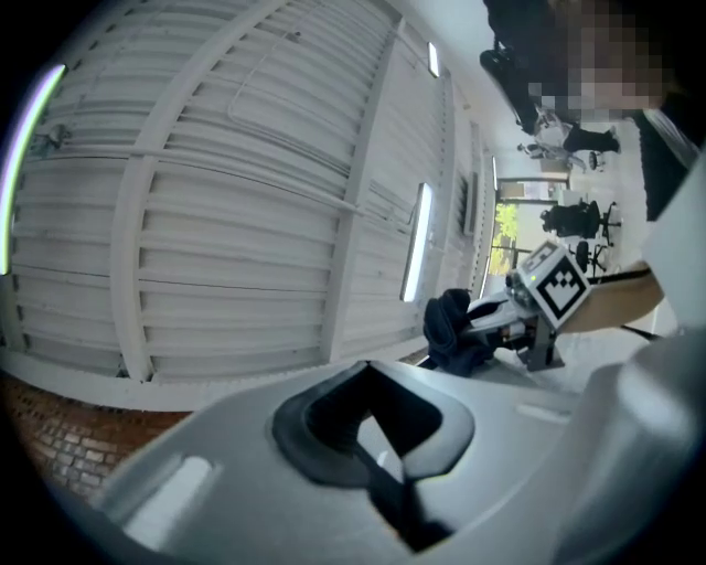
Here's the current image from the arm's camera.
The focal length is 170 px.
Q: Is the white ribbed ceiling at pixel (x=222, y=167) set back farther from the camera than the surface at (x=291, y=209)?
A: no
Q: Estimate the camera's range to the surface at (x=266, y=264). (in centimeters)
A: 101.5 centimeters
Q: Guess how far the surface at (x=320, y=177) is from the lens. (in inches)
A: 43.6 inches
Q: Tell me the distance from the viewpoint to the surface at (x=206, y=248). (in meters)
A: 0.767 meters
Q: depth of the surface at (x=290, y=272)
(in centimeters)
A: 113.1 centimeters
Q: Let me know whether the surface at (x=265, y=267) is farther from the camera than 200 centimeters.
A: no
